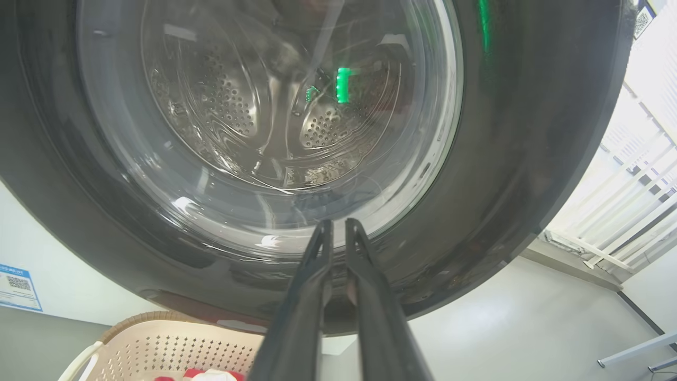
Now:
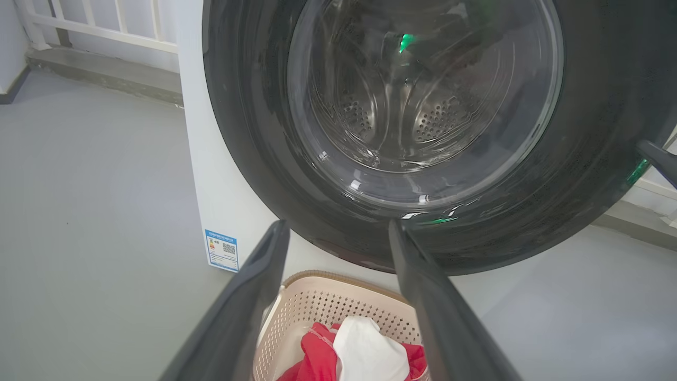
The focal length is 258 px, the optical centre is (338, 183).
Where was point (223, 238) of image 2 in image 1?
[6, 269]
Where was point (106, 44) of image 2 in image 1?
out of view
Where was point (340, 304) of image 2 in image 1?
[196, 346]
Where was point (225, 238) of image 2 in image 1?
[9, 270]
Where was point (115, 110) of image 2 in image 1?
out of view
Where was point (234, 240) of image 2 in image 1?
[24, 272]
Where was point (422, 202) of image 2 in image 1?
[297, 227]
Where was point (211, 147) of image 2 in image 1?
out of view
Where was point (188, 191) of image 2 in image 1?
out of view
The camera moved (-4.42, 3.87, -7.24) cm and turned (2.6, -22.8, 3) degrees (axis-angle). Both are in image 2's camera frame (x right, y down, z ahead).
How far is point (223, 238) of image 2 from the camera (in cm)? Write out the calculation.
In image 1: (6, 269)
Lens distortion: too large to triangulate
Estimated depth ≈ 50.4 cm
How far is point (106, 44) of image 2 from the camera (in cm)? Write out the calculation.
In image 1: out of view, so can't triangulate
Estimated depth ≈ 111.6 cm
